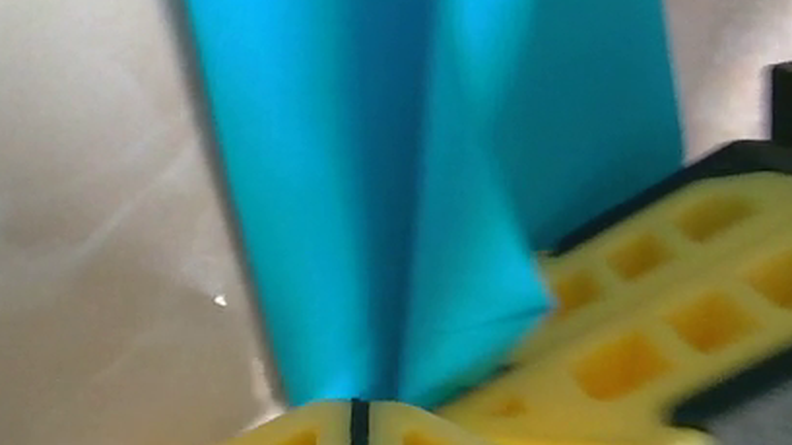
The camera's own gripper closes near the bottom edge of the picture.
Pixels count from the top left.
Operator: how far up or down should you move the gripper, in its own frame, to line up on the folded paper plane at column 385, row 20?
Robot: Up 4.4 cm.
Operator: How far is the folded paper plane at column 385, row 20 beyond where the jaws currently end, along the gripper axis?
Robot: About 3.1 cm.
